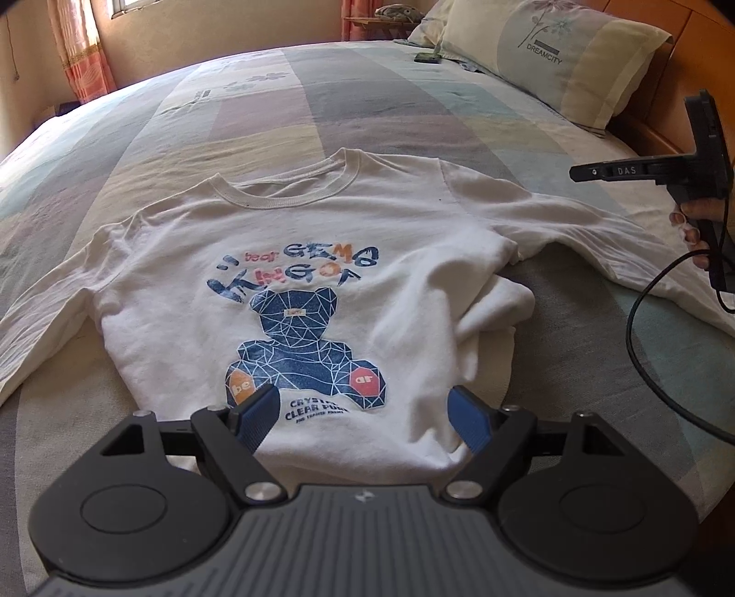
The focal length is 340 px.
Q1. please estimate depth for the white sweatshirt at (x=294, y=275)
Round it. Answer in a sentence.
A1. The white sweatshirt at (x=294, y=275) sits about 28cm away.

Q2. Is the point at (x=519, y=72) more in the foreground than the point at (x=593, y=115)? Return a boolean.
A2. False

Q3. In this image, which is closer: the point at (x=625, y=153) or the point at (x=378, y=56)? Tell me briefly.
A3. The point at (x=625, y=153).

